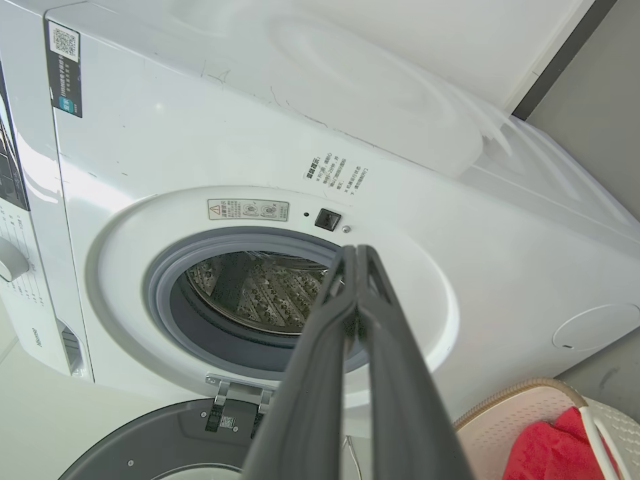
Operator: Not the pixel distance, the real one: how far is the point at <253, 309> from the point at <585, 378>? I need it in cm.
Robot: 67.1 centimeters
Operator: How far is the point at <297, 157> from where the picture was taken? I need it in cm.
Robot: 27.4 centimeters
Operator: How far does the camera sit from the point at <224, 398>? I need it in cm.
Robot: 57.8 centimeters
Operator: Say the depth of the point at <253, 309>. I need it in cm.
Robot: 80.1 centimeters
Operator: Depth of the point at <23, 53> from the viewer? I need it in cm.
Robot: 24.3 centimeters
Operator: Give the depth of the point at <401, 252> relative to the camera. I need it in cm.
Robot: 35.8 centimeters
